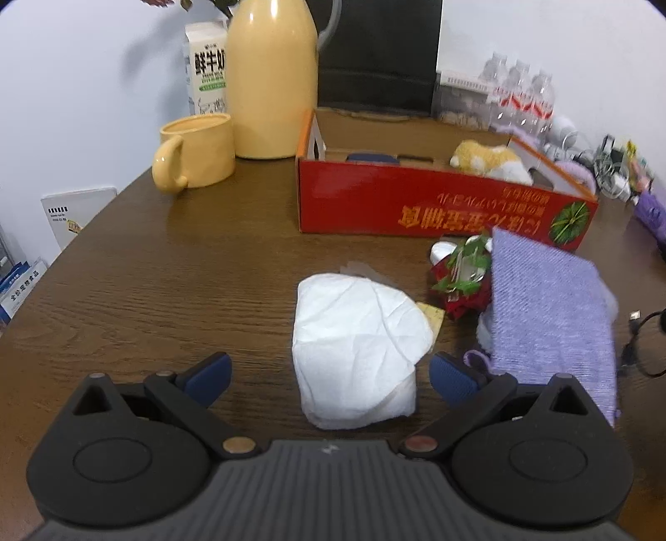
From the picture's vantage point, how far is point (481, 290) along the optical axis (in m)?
0.185

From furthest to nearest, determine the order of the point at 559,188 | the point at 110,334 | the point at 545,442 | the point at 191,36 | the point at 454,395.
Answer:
the point at 191,36, the point at 559,188, the point at 110,334, the point at 454,395, the point at 545,442

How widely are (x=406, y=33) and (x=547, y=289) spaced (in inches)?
19.08

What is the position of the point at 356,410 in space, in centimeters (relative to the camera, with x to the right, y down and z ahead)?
(1.2, 6.3, 14.0)

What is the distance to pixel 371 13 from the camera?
0.385m

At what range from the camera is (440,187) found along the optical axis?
0.239 m

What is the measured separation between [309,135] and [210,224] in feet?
0.438

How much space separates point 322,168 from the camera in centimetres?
23.0

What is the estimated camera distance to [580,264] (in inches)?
6.98

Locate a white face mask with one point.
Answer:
[354, 345]

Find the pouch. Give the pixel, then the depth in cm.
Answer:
[549, 316], 15.4 cm

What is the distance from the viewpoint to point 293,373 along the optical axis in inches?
6.72

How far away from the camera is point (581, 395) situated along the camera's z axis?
0.223ft

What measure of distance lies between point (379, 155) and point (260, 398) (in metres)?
0.324

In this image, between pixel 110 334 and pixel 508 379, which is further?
pixel 110 334

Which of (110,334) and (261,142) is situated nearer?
(110,334)

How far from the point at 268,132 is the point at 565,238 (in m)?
0.400

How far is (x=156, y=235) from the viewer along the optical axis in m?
0.272

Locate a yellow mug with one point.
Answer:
(195, 153)

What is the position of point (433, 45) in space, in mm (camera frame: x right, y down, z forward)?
(175, -399, 401)
